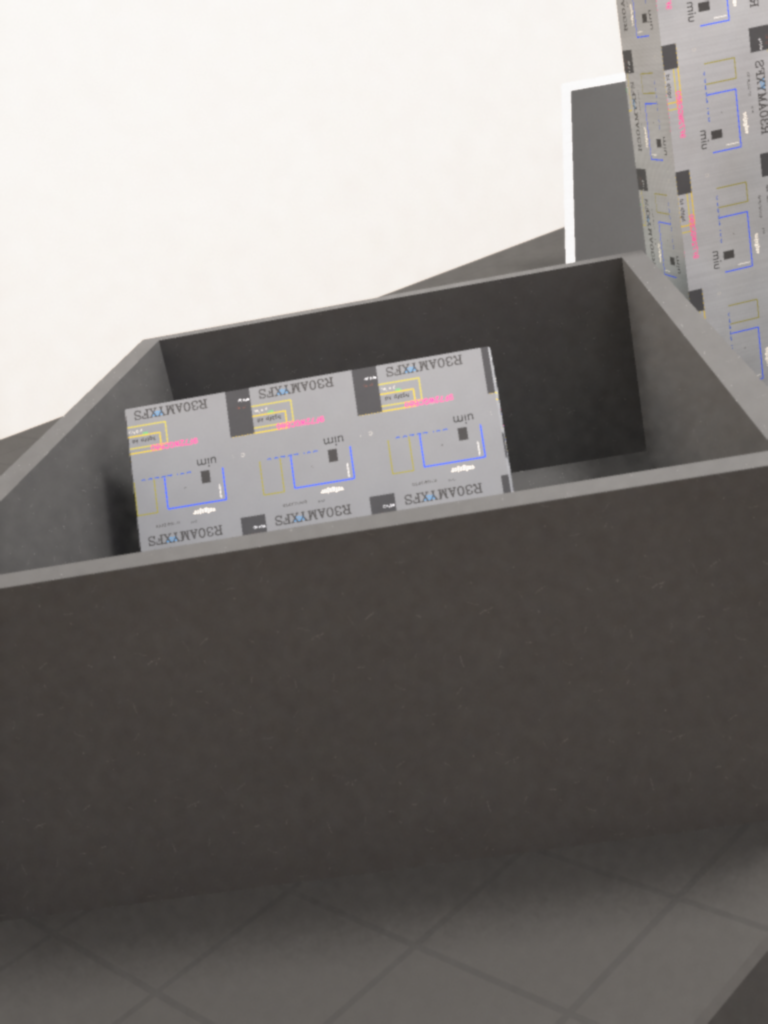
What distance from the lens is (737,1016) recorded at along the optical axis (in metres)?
0.358

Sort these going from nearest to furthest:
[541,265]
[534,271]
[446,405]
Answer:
1. [446,405]
2. [534,271]
3. [541,265]

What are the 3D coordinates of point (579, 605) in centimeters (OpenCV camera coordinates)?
(6.0, 2.9, 39.8)

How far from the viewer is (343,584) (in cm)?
40.0

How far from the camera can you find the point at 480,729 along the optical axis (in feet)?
1.359

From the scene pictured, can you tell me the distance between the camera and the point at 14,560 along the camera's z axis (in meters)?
0.506

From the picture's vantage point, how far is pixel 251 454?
609 millimetres

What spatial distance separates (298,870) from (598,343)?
0.421 meters

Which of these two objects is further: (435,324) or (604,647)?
(435,324)

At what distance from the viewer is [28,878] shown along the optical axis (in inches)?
17.40

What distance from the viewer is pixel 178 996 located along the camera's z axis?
0.393 metres

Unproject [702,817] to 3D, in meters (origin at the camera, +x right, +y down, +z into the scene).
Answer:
(0.103, 0.099, 0.421)

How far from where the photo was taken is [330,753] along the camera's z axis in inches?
16.53

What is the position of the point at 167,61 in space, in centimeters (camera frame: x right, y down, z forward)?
(-52.2, -108.7, 314.9)

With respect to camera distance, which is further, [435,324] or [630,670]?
[435,324]

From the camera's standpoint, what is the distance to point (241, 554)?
1.306ft

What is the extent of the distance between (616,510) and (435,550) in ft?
0.181

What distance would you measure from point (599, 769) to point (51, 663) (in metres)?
0.178

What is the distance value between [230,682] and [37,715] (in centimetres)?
6.5

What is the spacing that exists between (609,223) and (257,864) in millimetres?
976

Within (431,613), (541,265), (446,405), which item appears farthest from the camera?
(541,265)

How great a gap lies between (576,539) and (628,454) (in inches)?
15.86
